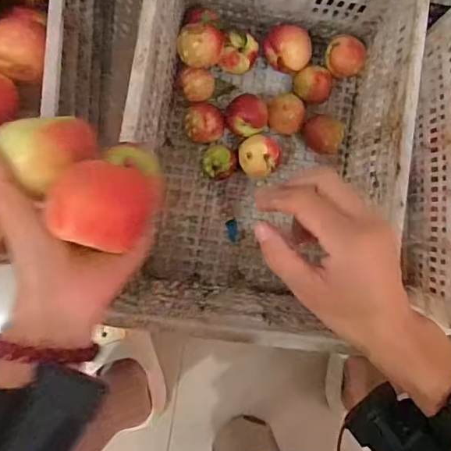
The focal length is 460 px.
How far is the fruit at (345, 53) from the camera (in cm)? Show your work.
Edges: (345, 34), (345, 78)
Actual size: about 7.2 cm
Size in pixels = 78 - 34 = 44 px
Distance = focal length * actual size / size in pixels = 460 * 7.2 / 44 = 75.3 cm
